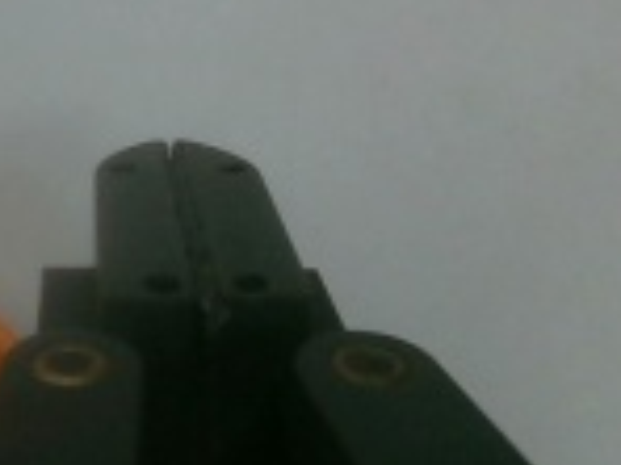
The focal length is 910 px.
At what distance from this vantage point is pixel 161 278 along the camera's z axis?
0.08 metres

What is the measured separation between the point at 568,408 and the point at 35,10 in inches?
3.66

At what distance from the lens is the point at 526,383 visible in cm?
13.9

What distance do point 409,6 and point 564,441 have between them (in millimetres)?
68

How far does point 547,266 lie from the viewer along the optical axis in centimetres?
14.6

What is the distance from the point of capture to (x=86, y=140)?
0.12 metres

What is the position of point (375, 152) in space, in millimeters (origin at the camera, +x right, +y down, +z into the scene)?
(9, -12, 140)

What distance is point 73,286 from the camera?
0.08 metres

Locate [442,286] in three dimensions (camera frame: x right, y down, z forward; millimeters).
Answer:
(17, 7, 138)

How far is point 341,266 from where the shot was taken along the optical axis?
132mm

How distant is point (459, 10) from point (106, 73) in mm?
61

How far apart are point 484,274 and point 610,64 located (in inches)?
1.86

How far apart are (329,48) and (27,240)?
5.7cm

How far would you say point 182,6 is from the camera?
13.4cm

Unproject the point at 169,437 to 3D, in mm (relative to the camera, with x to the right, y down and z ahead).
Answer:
(-12, 17, 77)

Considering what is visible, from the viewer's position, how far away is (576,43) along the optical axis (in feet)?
0.53

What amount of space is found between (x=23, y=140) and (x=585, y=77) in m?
0.09

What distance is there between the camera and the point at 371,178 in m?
0.14
